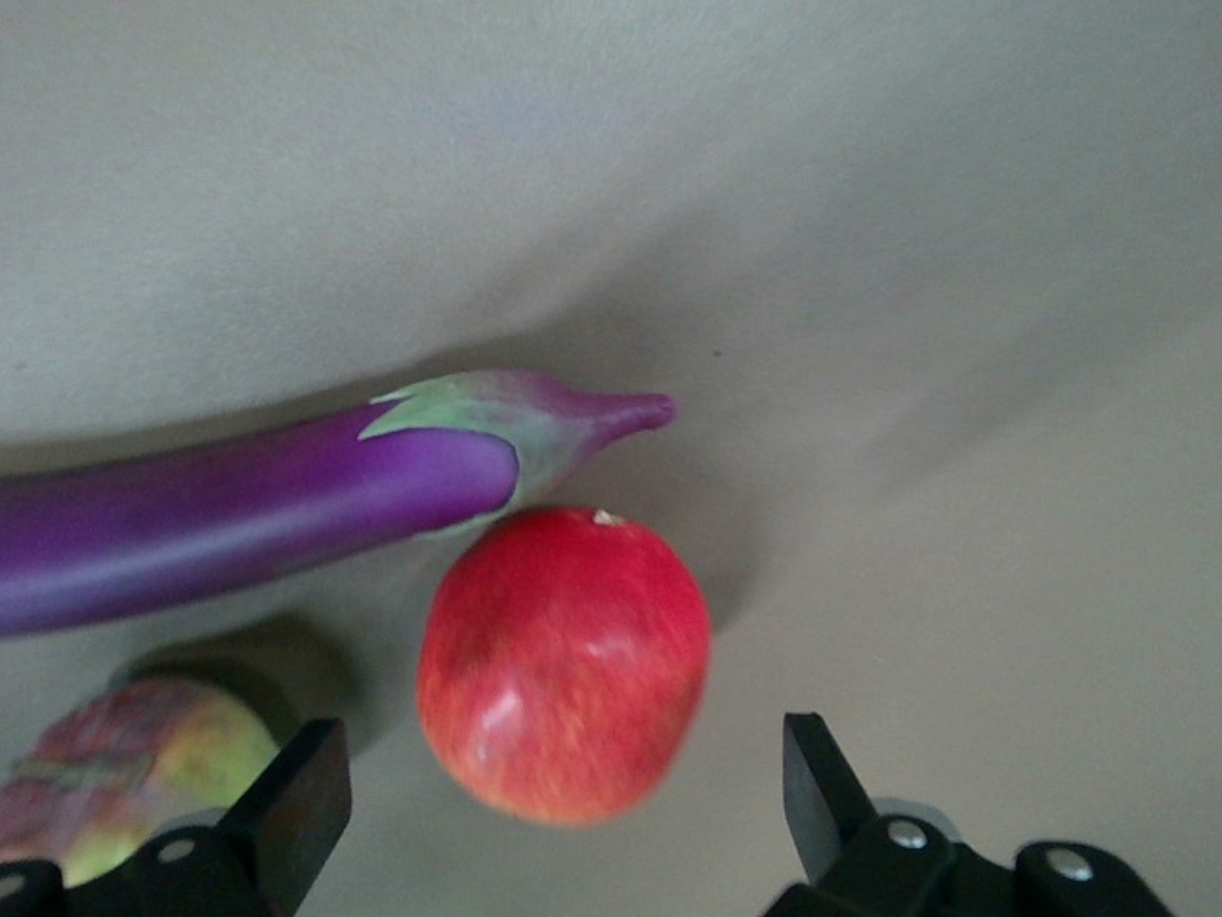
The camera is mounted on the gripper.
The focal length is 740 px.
Q: Determine the physical width of the red fruit near (566, 639).
A: 7.0 cm
Q: How far are the red fruit near (566, 639) and the eggplant near (134, 535) from each other?
A: 9.9 cm
